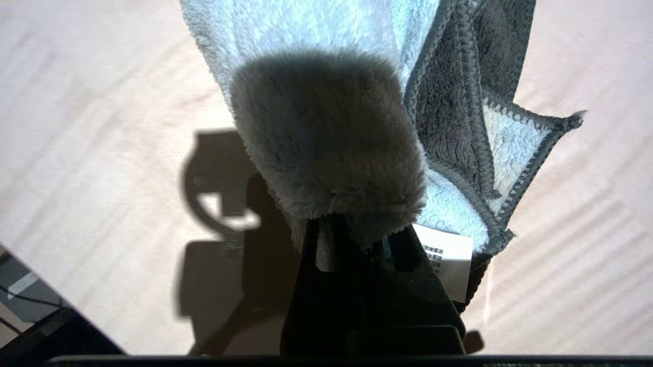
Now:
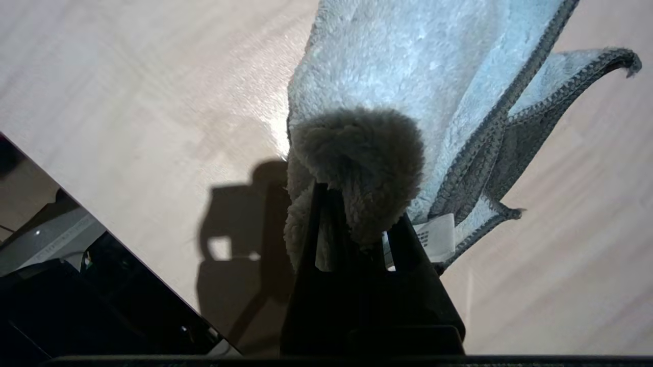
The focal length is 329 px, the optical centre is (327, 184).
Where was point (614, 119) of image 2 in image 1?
out of view
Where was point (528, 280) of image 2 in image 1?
out of view
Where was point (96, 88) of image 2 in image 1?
[73, 204]
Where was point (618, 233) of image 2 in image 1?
out of view
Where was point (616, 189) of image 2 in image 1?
out of view
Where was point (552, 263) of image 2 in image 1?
out of view
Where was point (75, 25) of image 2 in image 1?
[41, 128]
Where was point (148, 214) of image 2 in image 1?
[145, 343]
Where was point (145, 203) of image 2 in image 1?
[141, 331]
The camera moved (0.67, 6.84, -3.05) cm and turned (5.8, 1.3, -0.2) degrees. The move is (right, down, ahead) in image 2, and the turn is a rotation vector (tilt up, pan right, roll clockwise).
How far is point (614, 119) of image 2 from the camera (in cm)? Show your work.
Same point in image 1: out of view, so can't triangulate
Depth by eye ≈ 18.0 cm
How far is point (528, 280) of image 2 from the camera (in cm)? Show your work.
Same point in image 1: out of view, so can't triangulate
Depth by eye ≈ 17.9 cm
